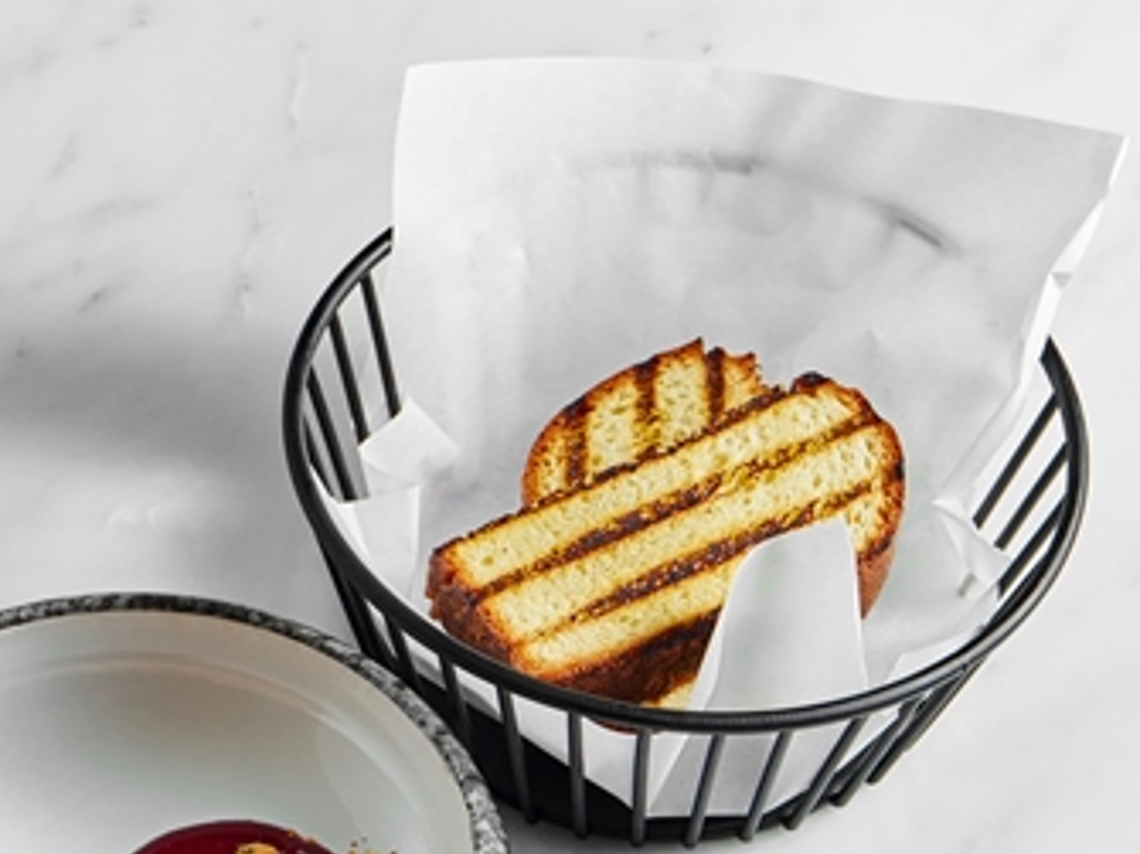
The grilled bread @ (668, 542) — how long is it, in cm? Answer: about 12.1 centimeters
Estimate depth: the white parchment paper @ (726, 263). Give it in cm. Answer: about 102.3 centimeters
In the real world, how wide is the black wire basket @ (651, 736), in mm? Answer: about 162 millimeters
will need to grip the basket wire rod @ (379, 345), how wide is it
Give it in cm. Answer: about 0.4 centimeters
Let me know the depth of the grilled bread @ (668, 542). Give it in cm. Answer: about 95.4 centimeters
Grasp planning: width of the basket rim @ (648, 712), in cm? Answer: about 17.0 centimeters
